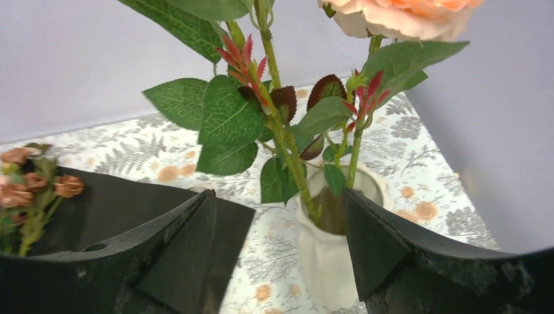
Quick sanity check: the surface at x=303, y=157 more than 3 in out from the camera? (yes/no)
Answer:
yes
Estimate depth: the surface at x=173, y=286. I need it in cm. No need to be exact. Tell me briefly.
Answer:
The surface at x=173, y=286 has a depth from the camera of 9 cm.
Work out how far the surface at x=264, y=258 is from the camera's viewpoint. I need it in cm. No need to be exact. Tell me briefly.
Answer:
The camera is separated from the surface at x=264, y=258 by 43 cm.
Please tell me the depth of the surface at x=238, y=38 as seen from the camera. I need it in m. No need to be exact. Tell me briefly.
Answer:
Measured from the camera, the surface at x=238, y=38 is 0.12 m away.
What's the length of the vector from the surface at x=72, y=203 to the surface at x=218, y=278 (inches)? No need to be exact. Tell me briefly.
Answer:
The distance of the surface at x=72, y=203 from the surface at x=218, y=278 is about 13 in.
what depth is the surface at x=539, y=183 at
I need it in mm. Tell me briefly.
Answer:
From where the picture was taken, the surface at x=539, y=183 is about 338 mm away.
